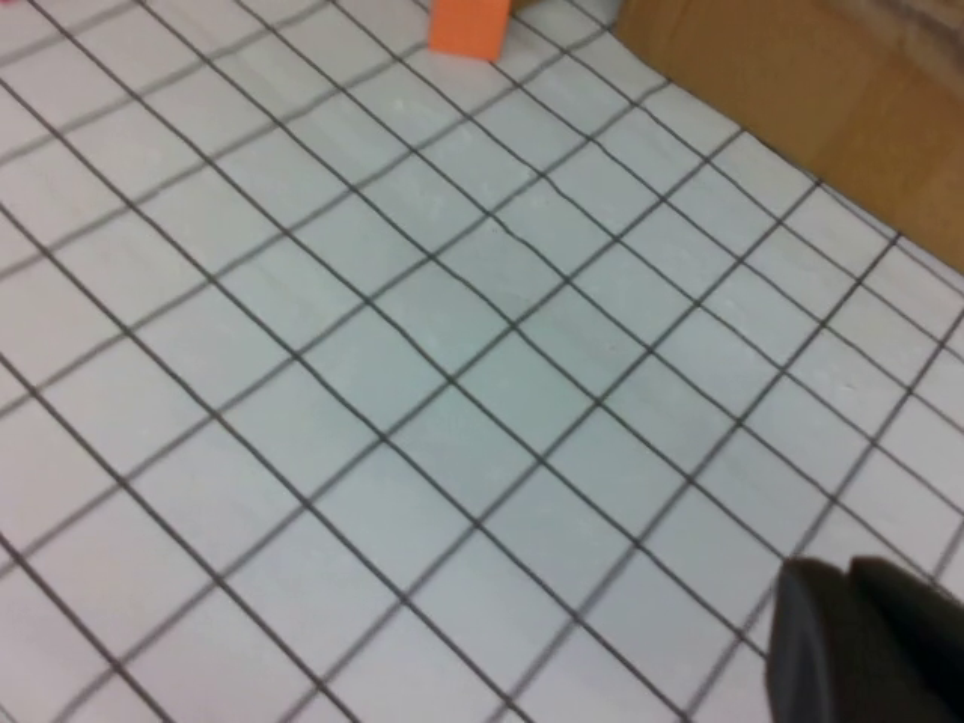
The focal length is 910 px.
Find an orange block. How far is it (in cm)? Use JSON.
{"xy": [467, 26], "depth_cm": 45.4}
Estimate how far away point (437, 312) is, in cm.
38.8
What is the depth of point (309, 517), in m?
0.328
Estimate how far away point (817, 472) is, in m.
0.389
